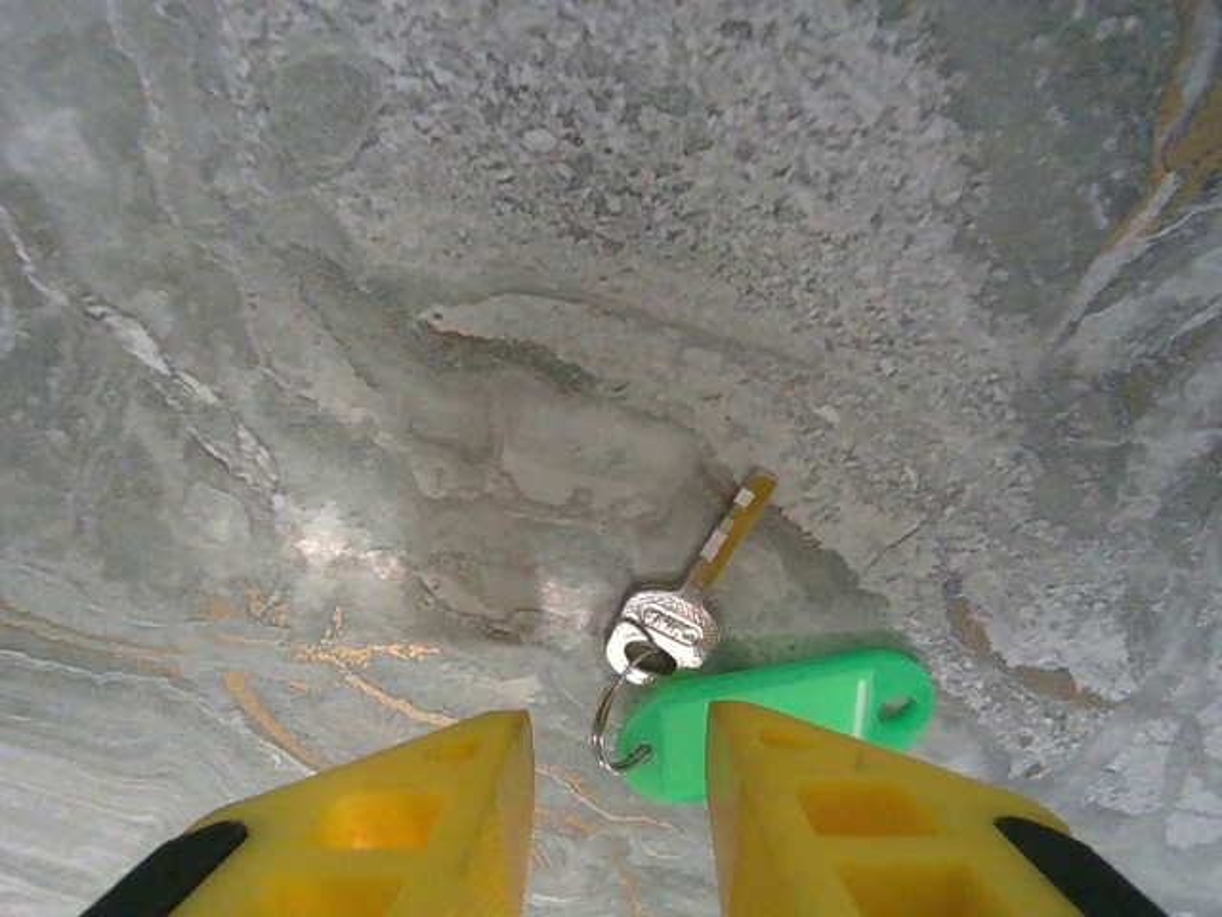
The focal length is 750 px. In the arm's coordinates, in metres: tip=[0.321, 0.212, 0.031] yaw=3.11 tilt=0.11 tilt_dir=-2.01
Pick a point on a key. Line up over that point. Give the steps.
Key: pixel (659, 619)
Spot straight below the gripper: (615, 665)
Offset right in the picture ≈ 0.006 m
Offset up in the picture ≈ 0.007 m
Picture right, in the arm's axes = (cos(yaw), sin(yaw)) = (cos(3.11), sin(3.11)) = (-1.000, 0.032)
Picture up, in the arm's axes = (-sin(yaw), cos(yaw)) = (-0.032, -1.000)
Move = offset right * picture right + offset up * picture up = 0.006 * (-1.000, 0.032) + 0.007 * (-0.032, -1.000) = (-0.006, -0.007) m
Goal = tip + move = (0.321, 0.212) + (-0.006, -0.007) = (0.315, 0.205) m
Distance to move = sqrt((-0.006)^2 + (-0.007)^2) = 0.009 m
Lined up to begin with (within 0.02 m)? 0.009 < 0.02, so yes
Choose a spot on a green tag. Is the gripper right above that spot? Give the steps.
Green tag: pixel (871, 696)
Spot straight below the gripper: (615, 665)
Offset right in the picture ≈ 0.037 m
Offset up in the picture ≈ -0.007 m
Picture right, in the arm's axes = (cos(yaw), sin(yaw)) = (cos(3.11), sin(3.11)) = (-1.000, 0.032)
Picture up, in the arm's axes = (-sin(yaw), cos(yaw)) = (-0.032, -1.000)
Move = offset right * picture right + offset up * picture up = 0.037 * (-1.000, 0.032) + (-0.007) * (-0.032, -1.000) = (-0.037, 0.008) m
Goal = tip + move = (0.321, 0.212) + (-0.037, 0.008) = (0.284, 0.220) m
Distance to move = sqrt((-0.037)^2 + 0.008^2) = 0.038 m
Lined up (within 0.02 m)? 0.038 >= 0.02, so no
